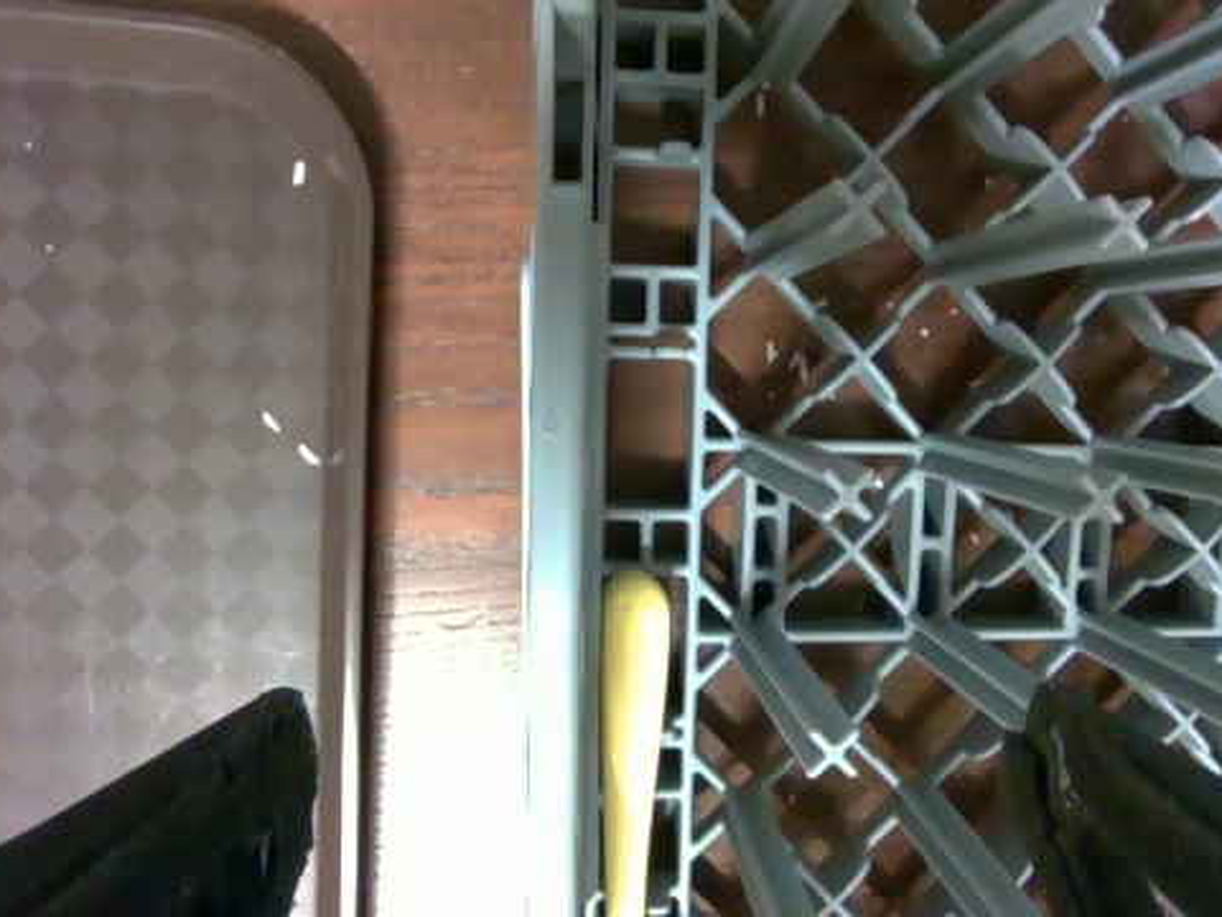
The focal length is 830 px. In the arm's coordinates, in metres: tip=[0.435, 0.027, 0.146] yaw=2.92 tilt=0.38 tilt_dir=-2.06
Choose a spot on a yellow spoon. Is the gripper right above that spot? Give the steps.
Yellow spoon: pixel (635, 594)
Where the gripper would land: (600, 547)
Error right in the picture ≈ 0.008 m
Error up in the picture ≈ -0.010 m
Picture right, in the arm's axes = (cos(yaw), sin(yaw)) = (cos(2.92), sin(2.92)) = (-0.976, 0.220)
Picture up, in the arm's axes = (-sin(yaw), cos(yaw)) = (-0.220, -0.976)
Move = error right × picture right + error up × picture up = 0.008 × (-0.976, 0.220) + (-0.010) × (-0.220, -0.976) = (-0.006, 0.012) m
New position = tip + move = (0.435, 0.027) + (-0.006, 0.012) = (0.429, 0.039) m
Distance to move = √((-0.006)² + 0.012²) = 0.013 m
Lined up (within 0.02 m)? 0.013 < 0.02, so yes
